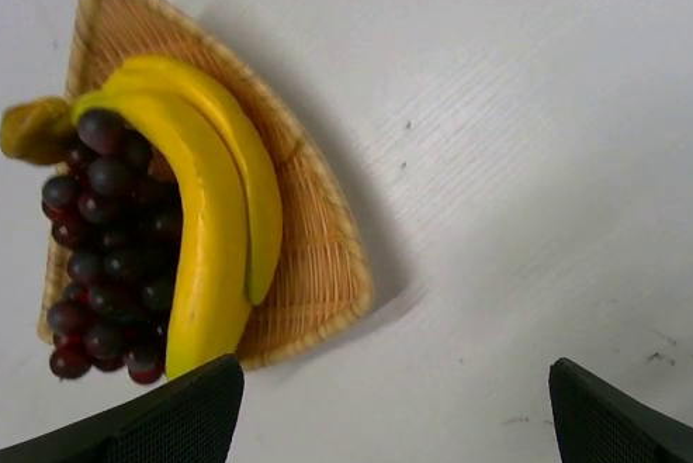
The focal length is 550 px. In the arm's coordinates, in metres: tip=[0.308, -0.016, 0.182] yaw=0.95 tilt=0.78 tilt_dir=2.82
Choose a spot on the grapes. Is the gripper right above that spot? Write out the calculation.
Grapes: at (93, 261)
Spot straight below the gripper: (490, 294)
Offset right in the image ≈ -0.198 m
Offset up in the image ≈ 0.018 m
Image right, in the arm's axes = (cos(yaw), sin(yaw)) = (cos(0.95), sin(0.95)) = (0.582, 0.813)
Image up, in the arm's axes = (-sin(yaw), cos(yaw)) = (-0.813, 0.582)
Move = offset right × image right + offset up × image up = -0.198 × (0.582, 0.813) + 0.018 × (-0.813, 0.582) = (-0.130, -0.150) m
Goal = tip + move = (0.308, -0.016) + (-0.130, -0.150) = (0.178, -0.166) m
Length of the move = √((-0.130)² + (-0.150)²) = 0.198 m
Lined up (within 0.02 m)? 0.198 ≥ 0.02, so no
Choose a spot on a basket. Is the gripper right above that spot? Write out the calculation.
Basket: at (311, 261)
Spot straight below the gripper: (490, 294)
Offset right in the image ≈ -0.102 m
Offset up in the image ≈ 0.017 m
Image right, in the arm's axes = (cos(yaw), sin(yaw)) = (cos(0.95), sin(0.95)) = (0.582, 0.813)
Image up, in the arm's axes = (-sin(yaw), cos(yaw)) = (-0.813, 0.582)
Move = offset right × image right + offset up × image up = -0.102 × (0.582, 0.813) + 0.017 × (-0.813, 0.582) = (-0.073, -0.073) m
Goal = tip + move = (0.308, -0.016) + (-0.073, -0.073) = (0.235, -0.089) m
Length of the move = √((-0.073)² + (-0.073)²) = 0.103 m
Lined up (within 0.02 m)? 0.103 ≥ 0.02, so no
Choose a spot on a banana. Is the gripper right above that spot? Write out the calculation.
Banana: at (207, 211)
Spot straight below the gripper: (490, 294)
Offset right in the image ≈ -0.128 m
Offset up in the image ≈ 0.044 m
Image right, in the arm's axes = (cos(yaw), sin(yaw)) = (cos(0.95), sin(0.95)) = (0.582, 0.813)
Image up, in the arm's axes = (-sin(yaw), cos(yaw)) = (-0.813, 0.582)
Move = offset right × image right + offset up × image up = -0.128 × (0.582, 0.813) + 0.044 × (-0.813, 0.582) = (-0.110, -0.078) m
Goal = tip + move = (0.308, -0.016) + (-0.110, -0.078) = (0.198, -0.094) m
Length of the move = √((-0.110)² + (-0.078)²) = 0.135 m
Lined up (within 0.02 m)? 0.135 ≥ 0.02, so no
